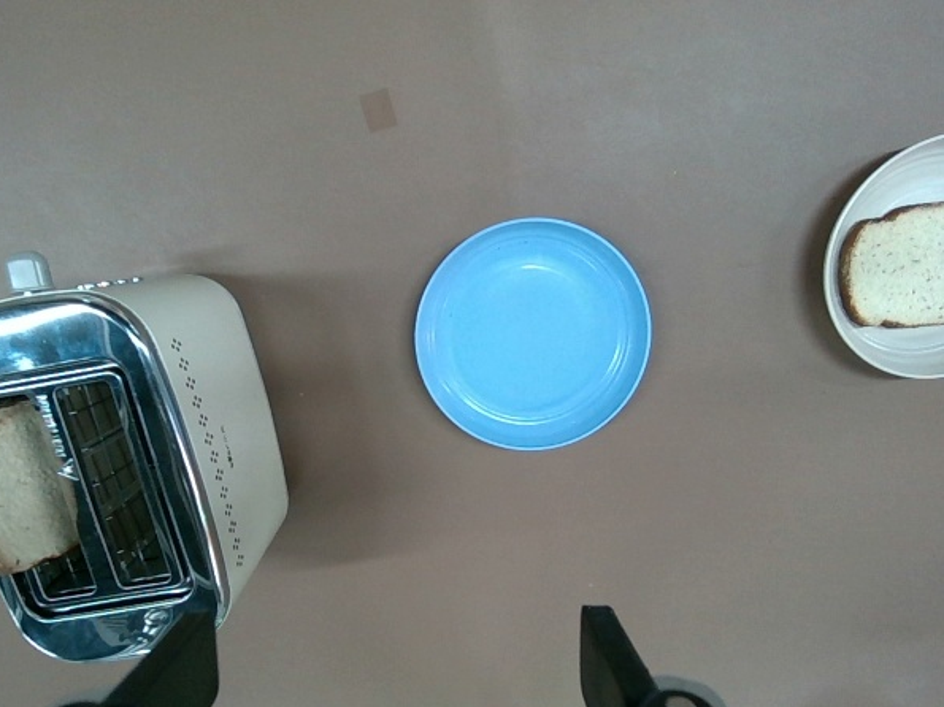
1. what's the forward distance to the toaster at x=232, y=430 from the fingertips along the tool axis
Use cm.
29.3 centimetres.
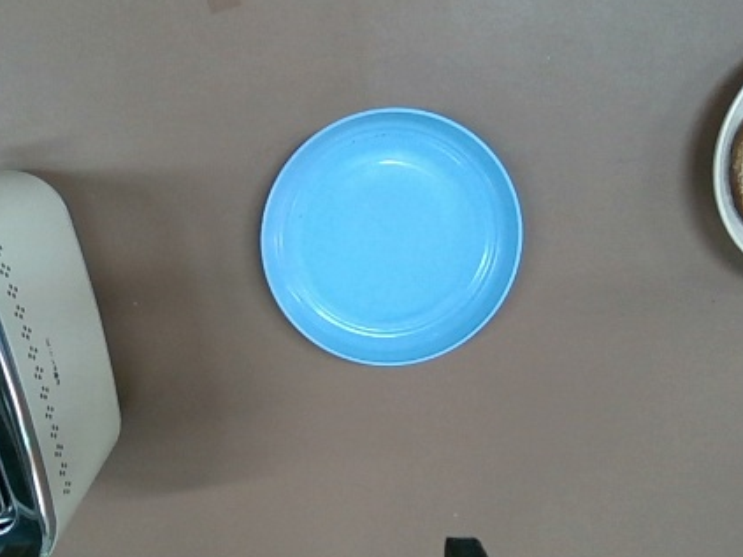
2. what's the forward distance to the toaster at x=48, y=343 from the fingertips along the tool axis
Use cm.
27.7 centimetres.
